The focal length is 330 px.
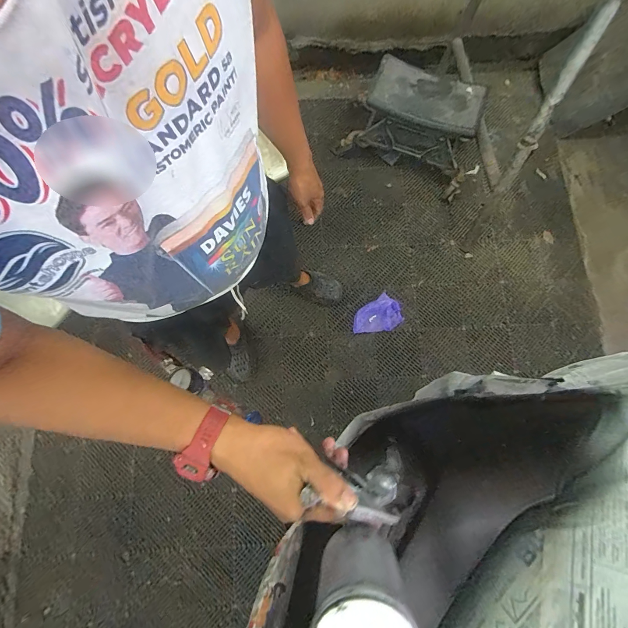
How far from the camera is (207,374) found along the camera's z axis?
1.483 feet

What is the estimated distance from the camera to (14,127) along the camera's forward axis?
0.177 metres

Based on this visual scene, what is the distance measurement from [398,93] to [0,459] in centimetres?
215.2

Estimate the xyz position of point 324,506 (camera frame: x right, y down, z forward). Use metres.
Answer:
(0.010, 0.185, 0.312)

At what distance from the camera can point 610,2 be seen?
77.5cm

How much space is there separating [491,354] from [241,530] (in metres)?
1.241

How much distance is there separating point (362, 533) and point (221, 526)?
3.922 feet

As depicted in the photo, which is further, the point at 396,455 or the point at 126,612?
the point at 126,612

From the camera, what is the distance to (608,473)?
1.304 feet

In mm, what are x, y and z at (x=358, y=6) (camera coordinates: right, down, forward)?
(201, -1380, 1458)

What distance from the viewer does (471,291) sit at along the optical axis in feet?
4.861

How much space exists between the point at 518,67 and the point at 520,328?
4.649 ft

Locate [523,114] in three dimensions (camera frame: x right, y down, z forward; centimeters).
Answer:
(104.3, -99.7, 162.1)

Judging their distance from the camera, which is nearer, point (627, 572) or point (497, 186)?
point (627, 572)

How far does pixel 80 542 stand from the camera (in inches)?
48.01

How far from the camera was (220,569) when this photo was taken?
121.4cm

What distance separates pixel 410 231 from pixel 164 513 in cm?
157.9

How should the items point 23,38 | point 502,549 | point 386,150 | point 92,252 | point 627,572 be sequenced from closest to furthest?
point 23,38 < point 92,252 < point 627,572 < point 502,549 < point 386,150

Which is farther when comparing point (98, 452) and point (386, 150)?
point (386, 150)

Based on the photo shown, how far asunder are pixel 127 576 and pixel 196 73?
1.623 meters

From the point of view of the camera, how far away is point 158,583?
1.212 m

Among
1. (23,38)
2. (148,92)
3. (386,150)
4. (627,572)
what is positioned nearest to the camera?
(23,38)

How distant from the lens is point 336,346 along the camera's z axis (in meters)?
1.416
